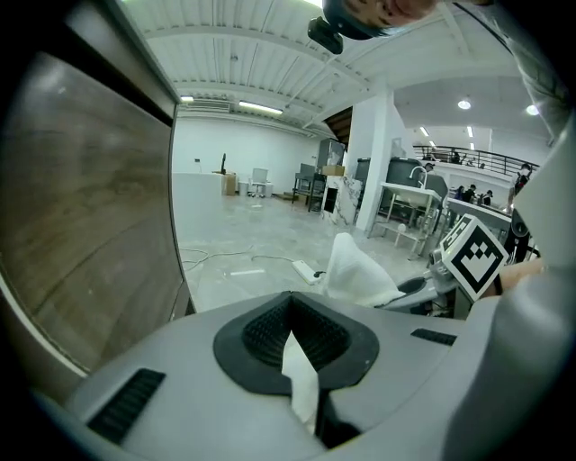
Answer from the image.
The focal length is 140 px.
Question: Depth estimate for the spot at (259,206), please. (Unit: m)
Answer: 2.65

Question: How far does the spot at (341,169) lie from the point of view of this shot? (Unit: m)
Answer: 2.86

Question: Which is closer: the spot at (223,117), the spot at (343,140)?
Answer: spot at (223,117)

Question: Quick check: how far is the spot at (259,206) from the spot at (210,236)? (Unit: m)
Answer: 1.63

Question: Compute the norm of the vector from the spot at (341,169) to the spot at (398,165). (Unit: m)
Answer: 1.26

Question: Distance from camera to the spot at (223,149) minus distance to the spot at (398,165): what is it? (Unit: m)
Answer: 2.14

Question: how about the spot at (210,236), is it farther than 2.5 metres from the camera
Answer: no

Question: how far is the spot at (223,149) from the spot at (223,117) in real life
(Unit: m)
Answer: 1.10

